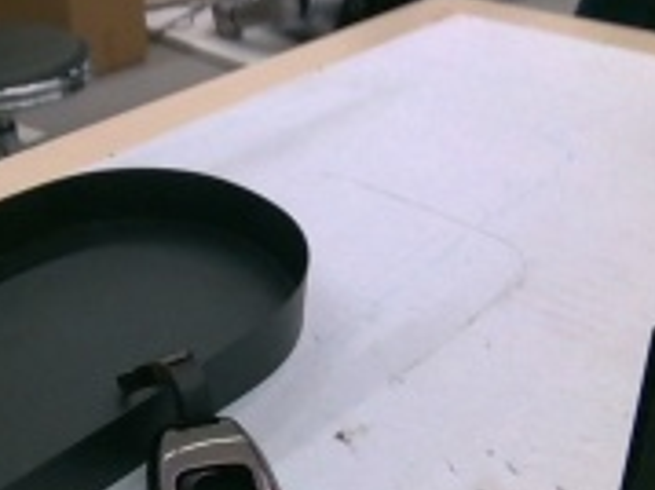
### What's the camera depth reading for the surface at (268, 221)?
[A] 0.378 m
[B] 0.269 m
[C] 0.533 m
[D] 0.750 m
[A] 0.378 m

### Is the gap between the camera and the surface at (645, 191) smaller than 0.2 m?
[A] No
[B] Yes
[A] No

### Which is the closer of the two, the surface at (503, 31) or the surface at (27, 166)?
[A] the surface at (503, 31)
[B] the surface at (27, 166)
[B] the surface at (27, 166)

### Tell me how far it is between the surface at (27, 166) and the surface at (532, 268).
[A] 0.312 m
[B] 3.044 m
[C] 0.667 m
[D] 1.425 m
[A] 0.312 m

